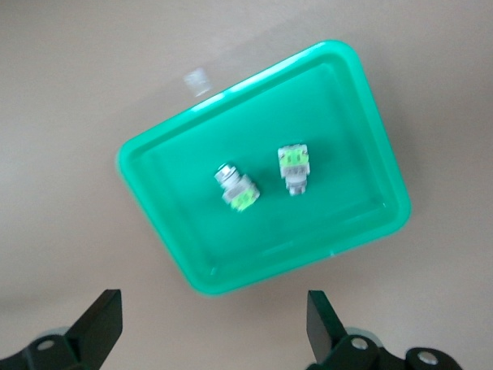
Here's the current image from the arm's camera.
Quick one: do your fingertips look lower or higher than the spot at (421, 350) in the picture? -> The fingertips are higher in the picture.
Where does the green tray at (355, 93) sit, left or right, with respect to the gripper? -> Right for the green tray at (355, 93).
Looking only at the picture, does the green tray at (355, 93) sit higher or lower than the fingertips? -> The green tray at (355, 93) is higher in the picture.
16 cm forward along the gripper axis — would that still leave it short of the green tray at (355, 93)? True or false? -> True.
